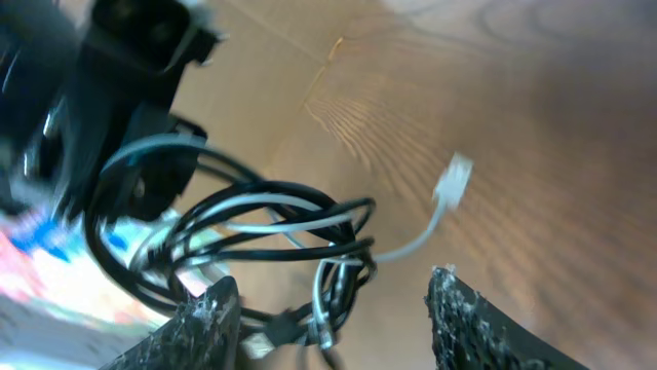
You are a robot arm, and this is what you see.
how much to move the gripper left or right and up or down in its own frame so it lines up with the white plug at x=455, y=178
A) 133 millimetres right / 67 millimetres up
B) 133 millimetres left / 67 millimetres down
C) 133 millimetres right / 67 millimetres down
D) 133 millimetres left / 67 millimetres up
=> C)
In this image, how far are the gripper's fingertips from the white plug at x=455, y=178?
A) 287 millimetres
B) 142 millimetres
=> A)
